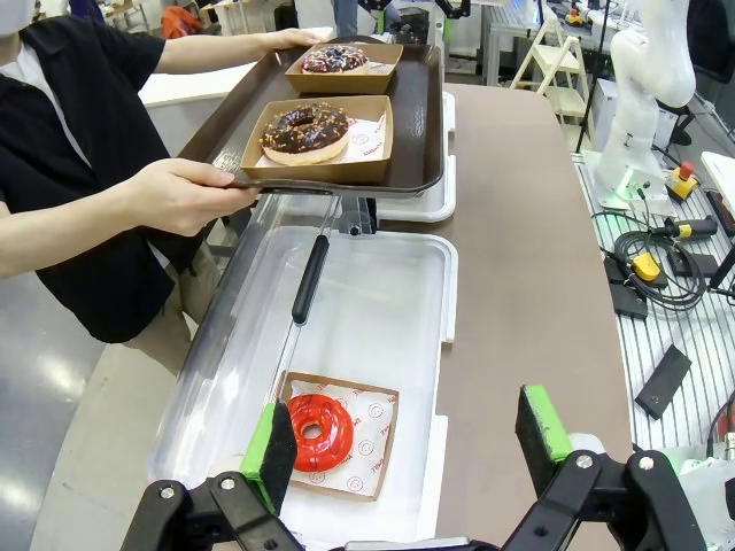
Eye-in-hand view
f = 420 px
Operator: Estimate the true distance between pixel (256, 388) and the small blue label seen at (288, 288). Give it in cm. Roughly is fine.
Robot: Small blue label not visible
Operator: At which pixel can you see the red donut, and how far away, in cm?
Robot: (319, 426), 45 centimetres
